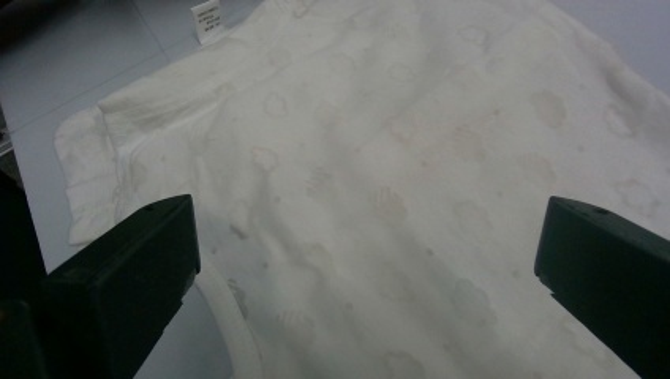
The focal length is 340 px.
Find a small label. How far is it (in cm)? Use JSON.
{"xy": [209, 19], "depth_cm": 23.7}
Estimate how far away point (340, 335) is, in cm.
14.5
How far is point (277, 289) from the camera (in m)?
0.152
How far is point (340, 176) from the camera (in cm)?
16.9
